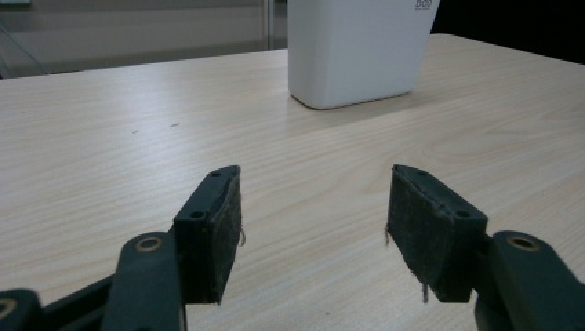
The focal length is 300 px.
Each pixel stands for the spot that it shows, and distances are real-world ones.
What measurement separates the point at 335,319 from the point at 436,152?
17.3 cm

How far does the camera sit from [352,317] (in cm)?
13.1

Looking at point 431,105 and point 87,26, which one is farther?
point 87,26

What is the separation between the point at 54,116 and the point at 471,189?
1.166 feet

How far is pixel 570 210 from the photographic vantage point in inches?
7.72

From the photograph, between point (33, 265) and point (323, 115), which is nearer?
point (33, 265)

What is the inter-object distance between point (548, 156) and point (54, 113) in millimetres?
441

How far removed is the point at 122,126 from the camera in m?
0.263

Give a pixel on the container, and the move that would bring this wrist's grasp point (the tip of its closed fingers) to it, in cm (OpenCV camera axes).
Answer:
(359, 47), offset (5.2, -11.6, 16.1)

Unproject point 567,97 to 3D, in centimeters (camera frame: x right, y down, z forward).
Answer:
(33.2, -8.3, 35.9)

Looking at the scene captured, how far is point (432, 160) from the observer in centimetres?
23.7

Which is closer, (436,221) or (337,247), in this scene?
(436,221)

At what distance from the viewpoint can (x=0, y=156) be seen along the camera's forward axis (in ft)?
0.714

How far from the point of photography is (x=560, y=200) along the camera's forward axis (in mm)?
204

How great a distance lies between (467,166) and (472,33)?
1178 millimetres

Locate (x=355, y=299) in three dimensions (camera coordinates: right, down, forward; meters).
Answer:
(0.029, 0.062, 0.138)

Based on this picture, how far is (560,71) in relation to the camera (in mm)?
444

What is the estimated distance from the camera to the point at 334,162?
0.230 m
